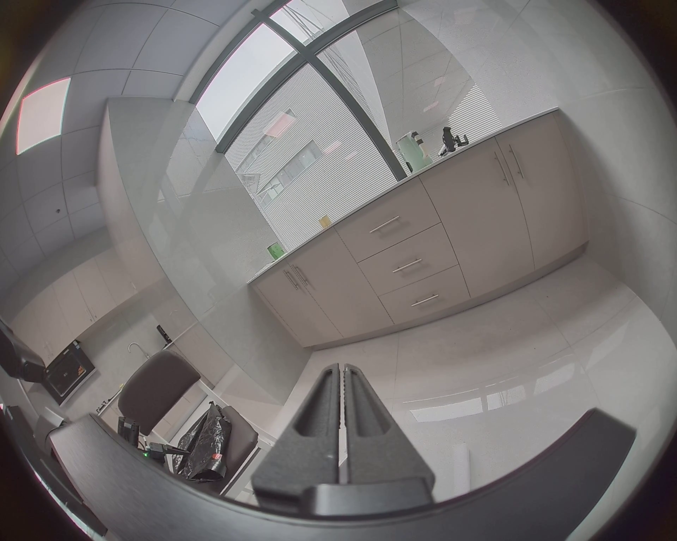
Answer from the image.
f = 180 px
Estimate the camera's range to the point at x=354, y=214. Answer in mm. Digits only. 813
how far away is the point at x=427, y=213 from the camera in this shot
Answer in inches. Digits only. 28.0
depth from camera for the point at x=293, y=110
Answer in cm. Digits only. 108.5
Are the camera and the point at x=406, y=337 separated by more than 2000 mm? no
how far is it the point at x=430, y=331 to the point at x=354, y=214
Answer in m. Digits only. 0.770
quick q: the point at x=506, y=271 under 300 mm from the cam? no
